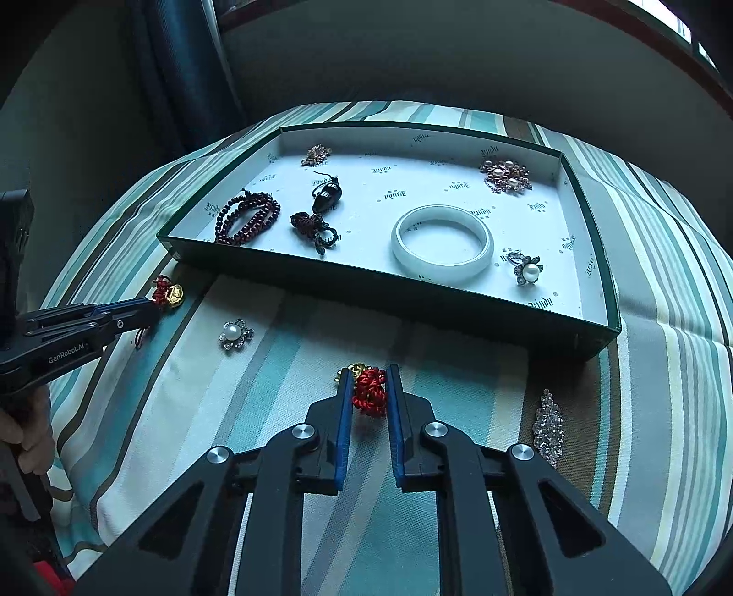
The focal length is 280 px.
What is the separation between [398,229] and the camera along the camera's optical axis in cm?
18.1

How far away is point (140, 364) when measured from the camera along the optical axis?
158 millimetres

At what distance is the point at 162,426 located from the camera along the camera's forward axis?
0.130 meters

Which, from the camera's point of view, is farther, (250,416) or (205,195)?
(205,195)

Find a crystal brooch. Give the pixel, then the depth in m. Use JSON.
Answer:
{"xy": [548, 424], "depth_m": 0.106}

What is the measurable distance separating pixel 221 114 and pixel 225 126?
4.7 centimetres

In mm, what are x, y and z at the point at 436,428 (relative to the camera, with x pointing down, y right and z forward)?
(35, 20, 75)

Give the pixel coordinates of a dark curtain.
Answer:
(183,69)

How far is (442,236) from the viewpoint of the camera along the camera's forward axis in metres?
0.190

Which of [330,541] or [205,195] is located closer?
[330,541]

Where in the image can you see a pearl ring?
[527, 271]

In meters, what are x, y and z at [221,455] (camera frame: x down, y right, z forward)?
(0.040, -0.040, 0.061)

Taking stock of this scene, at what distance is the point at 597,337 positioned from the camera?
4.13 inches

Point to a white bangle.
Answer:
[442, 243]

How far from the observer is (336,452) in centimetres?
7.0

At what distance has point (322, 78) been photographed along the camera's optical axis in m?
0.622

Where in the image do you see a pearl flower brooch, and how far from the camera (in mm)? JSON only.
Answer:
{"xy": [236, 333], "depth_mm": 156}

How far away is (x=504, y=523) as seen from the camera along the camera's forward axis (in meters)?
0.050

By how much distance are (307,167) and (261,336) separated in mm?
207

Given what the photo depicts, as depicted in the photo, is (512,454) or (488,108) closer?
(512,454)

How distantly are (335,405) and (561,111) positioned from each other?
2.726 ft

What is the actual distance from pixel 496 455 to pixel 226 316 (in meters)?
0.175
